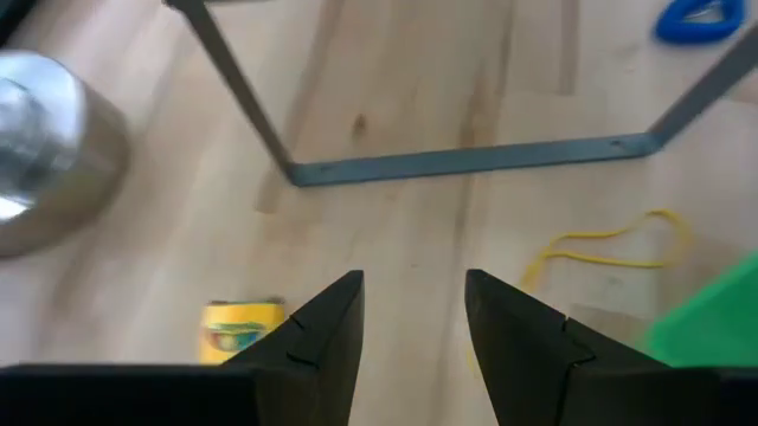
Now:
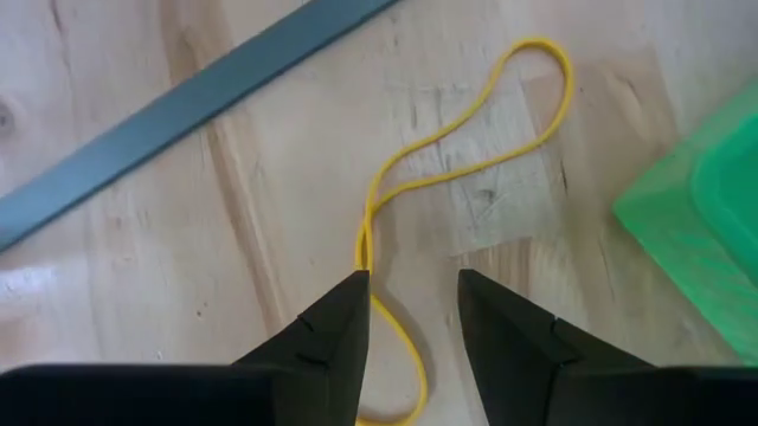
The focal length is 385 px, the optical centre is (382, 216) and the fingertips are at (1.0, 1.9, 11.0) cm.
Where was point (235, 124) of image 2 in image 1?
[481, 181]
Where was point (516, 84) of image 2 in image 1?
[650, 229]
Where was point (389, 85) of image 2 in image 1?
[574, 198]
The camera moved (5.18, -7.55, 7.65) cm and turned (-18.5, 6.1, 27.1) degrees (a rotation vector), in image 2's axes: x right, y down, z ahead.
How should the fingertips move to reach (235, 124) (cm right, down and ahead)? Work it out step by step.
In image 1: (481, 181)
Lens distortion: small
Corrected for the turn = (481, 181) rotated by (18.5, -6.1, -27.1) degrees = (388, 17)
Shift in x = 388 - 235 = 153 px
Pixels from centre = 388 - 382 = 6 px
Depth = (focal length · move right - pixels from centre · move ahead) / shift = (385 · 5.18 - 6 · 7.65) / 153 = (1994.3 - 45.9) / 153 = 1948.4 / 153 = 12.7 cm
Right of the camera = (x - centre x) · depth / focal length = (235 - 382) · 12.7 / 385 = -4.8 cm
Down from the camera = (y - centre y) · depth / focal length = (124 - 216) · 12.7 / 385 = -3.0 cm
From the fingertips = (right, down, depth) - fingertips = (-4.8, -3.0, 12.7) - (1.0, 1.9, 11.0) = (-5.8, -4.9, 1.7) cm
Would the fingertips close on that exact spot? no
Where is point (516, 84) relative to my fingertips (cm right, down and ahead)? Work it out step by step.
In image 1: (650, 229)
Lens distortion: small
Corrected for the turn = (650, 229) rotated by (18.5, -6.1, -27.1) degrees = (563, -11)
Shift in y = -11 - 84 = -95 px
Pixels from centre = -11 - 216 = -227 px
Depth = (focal length · move down - pixels from centre · move ahead) / shift = (385 · (-7.55) - (-227) · 7.65) / (-95) = (-2906.75 - (-1736.55)) / (-95) = -1170.2 / (-95) = 12.3 cm
Right of the camera = (x - centre x) · depth / focal length = (516 - 382) · 12.3 / 385 = 4.3 cm
Down from the camera = (y - centre y) · depth / focal length = (84 - 216) · 12.3 / 385 = -4.2 cm
From the fingertips = (right, down, depth) - fingertips = (4.3, -4.2, 12.3) - (1.0, 1.9, 11.0) = (3.3, -6.1, 1.3) cm
Would the fingertips close on that exact spot? no
